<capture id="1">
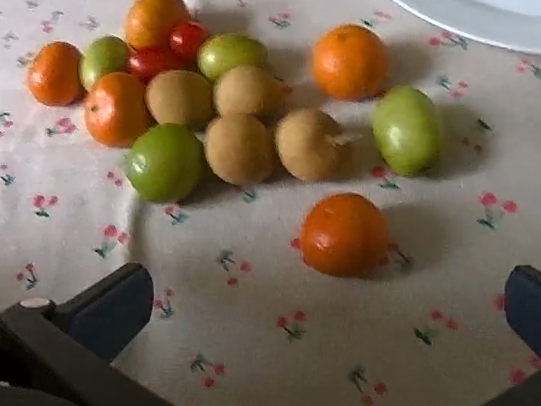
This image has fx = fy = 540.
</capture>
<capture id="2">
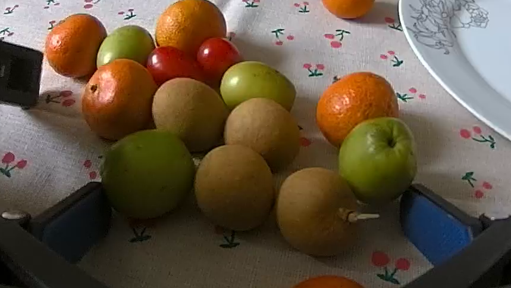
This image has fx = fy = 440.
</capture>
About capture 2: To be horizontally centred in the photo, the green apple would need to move right.
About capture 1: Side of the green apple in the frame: right.
